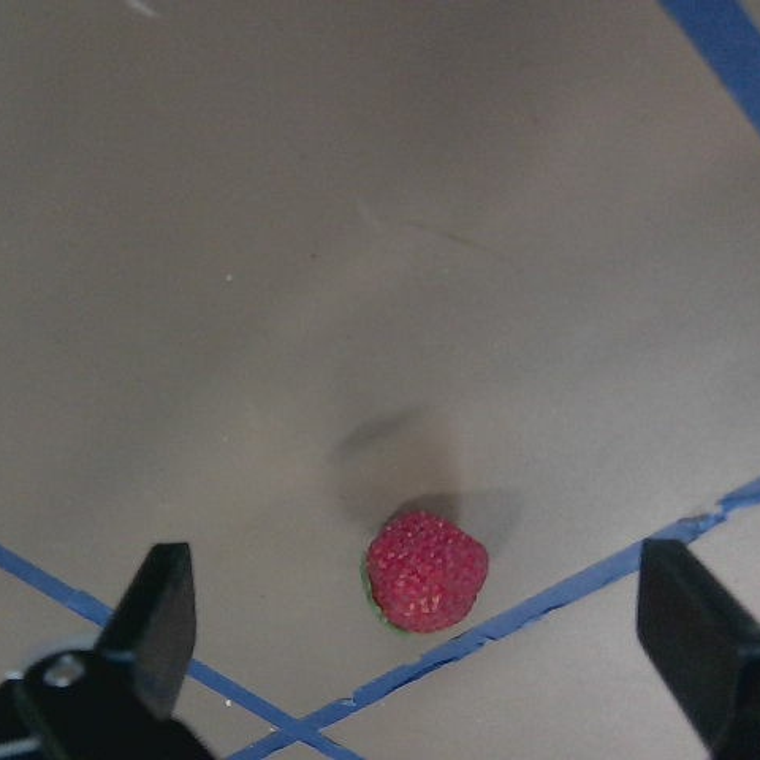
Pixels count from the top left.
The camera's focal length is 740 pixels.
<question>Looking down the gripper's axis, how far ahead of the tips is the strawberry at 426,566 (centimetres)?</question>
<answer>Along where the gripper points, the separation between its tips and the strawberry at 426,566 is 2.6 centimetres.</answer>
